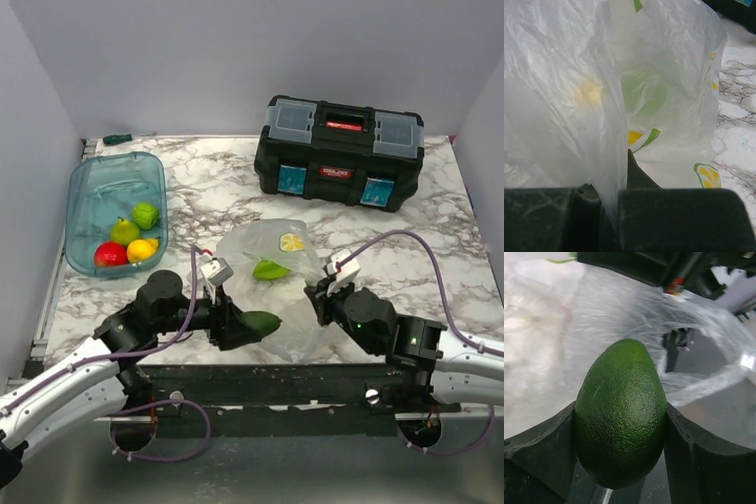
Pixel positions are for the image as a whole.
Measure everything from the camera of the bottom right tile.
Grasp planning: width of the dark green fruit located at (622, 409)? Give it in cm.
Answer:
5.4
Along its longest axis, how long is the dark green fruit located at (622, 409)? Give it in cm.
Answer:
9.4
